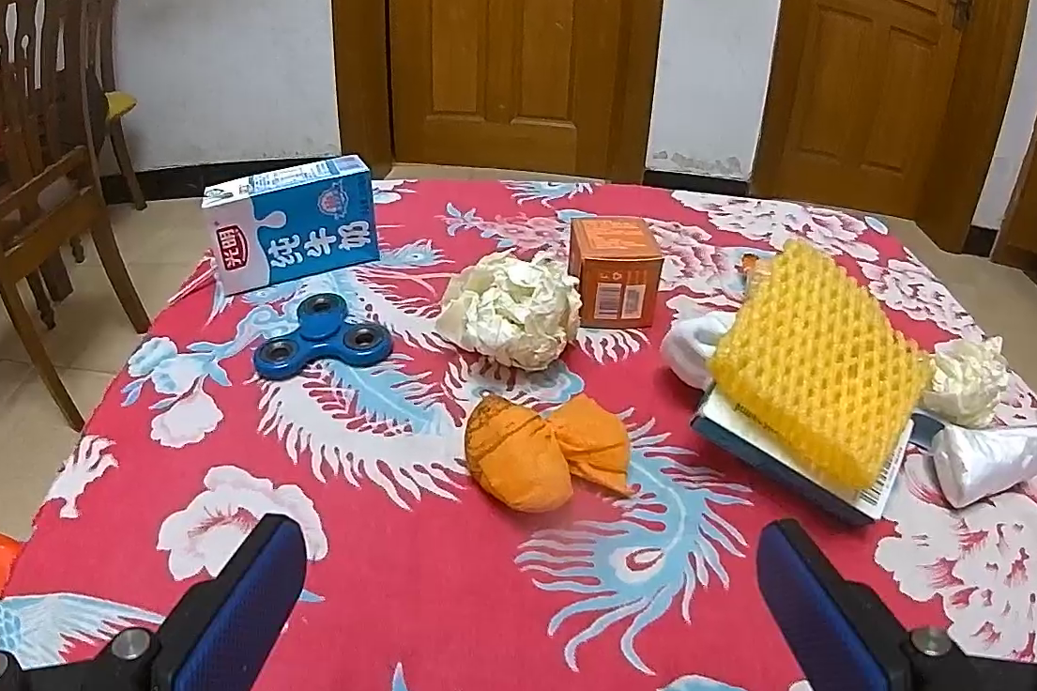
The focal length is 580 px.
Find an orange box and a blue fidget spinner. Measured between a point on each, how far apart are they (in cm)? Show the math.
Orange box: at (612, 256), depth ≈ 29.0 cm
Blue fidget spinner: at (325, 329), depth ≈ 28.8 cm
Difference in the image plane ≈ 15.3 cm
Depth difference = 29.0 − 28.8 = 0.2 cm
Straight-line distance = √(difference in the image plane² + depth difference²) = √(15.3² + 0.2²) = 15.3 cm
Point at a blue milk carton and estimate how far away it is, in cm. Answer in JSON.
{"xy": [288, 222], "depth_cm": 32.5}
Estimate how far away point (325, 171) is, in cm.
33.0
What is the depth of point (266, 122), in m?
1.685
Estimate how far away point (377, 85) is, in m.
1.760
